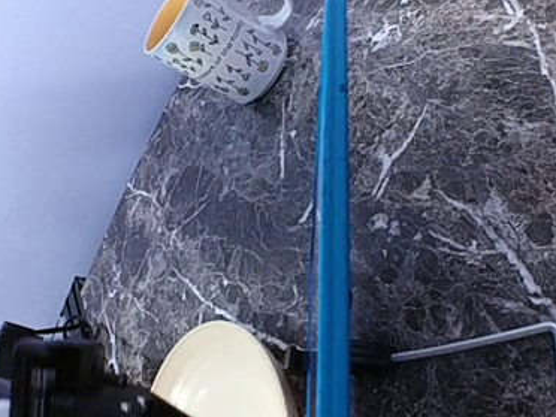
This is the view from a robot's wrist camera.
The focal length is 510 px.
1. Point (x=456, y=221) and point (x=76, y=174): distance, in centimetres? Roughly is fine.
62
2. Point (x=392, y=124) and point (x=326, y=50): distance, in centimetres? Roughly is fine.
23
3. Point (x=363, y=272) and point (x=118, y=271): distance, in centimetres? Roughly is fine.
43
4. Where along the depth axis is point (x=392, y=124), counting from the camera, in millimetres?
341
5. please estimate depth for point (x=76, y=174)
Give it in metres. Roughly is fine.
0.74
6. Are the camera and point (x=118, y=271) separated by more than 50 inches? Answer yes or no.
no
